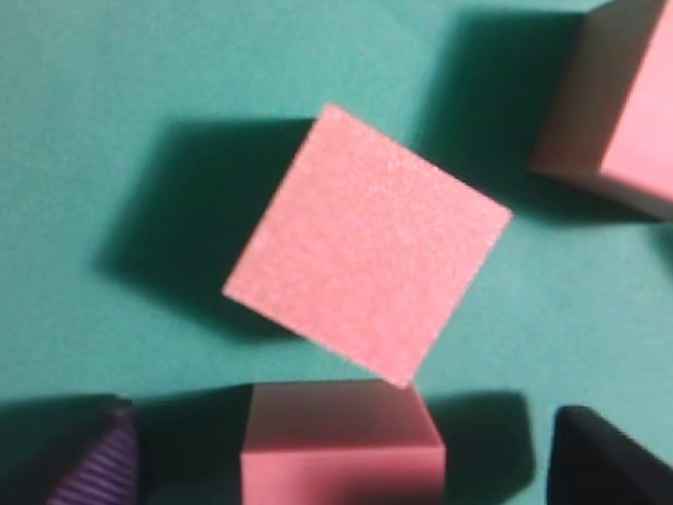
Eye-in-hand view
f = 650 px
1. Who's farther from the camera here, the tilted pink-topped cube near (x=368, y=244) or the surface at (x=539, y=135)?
surface at (x=539, y=135)
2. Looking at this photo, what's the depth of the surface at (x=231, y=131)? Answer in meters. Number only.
0.117
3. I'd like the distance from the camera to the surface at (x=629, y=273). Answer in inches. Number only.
4.9
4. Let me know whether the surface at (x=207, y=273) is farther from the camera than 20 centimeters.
No.
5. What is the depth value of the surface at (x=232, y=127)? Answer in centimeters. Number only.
11.7
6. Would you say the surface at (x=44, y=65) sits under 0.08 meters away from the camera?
No.
